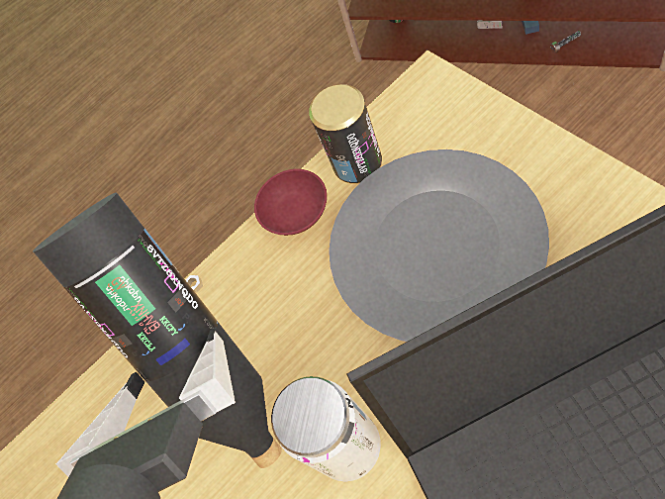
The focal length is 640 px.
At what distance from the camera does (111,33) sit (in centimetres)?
243.3

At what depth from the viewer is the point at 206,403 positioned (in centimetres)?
48.9

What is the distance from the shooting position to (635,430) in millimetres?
610

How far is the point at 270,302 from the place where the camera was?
78.3cm

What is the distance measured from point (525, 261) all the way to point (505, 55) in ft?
4.491

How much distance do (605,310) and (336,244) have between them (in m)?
0.325

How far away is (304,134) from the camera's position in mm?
1983

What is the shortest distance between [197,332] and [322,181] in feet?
0.962

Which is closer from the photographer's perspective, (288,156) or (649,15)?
(649,15)

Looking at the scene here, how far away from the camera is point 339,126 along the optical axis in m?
0.724

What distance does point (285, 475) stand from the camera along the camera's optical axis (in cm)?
68.5

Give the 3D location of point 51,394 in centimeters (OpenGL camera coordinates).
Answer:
(-78.3, -40.4, -179.1)

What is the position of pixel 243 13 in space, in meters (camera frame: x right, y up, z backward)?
(-0.318, 0.846, -2.298)

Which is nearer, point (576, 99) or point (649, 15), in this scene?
point (649, 15)

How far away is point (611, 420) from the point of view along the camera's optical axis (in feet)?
2.032

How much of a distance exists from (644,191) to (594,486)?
1.097ft

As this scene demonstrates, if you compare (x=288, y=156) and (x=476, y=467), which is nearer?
(x=476, y=467)
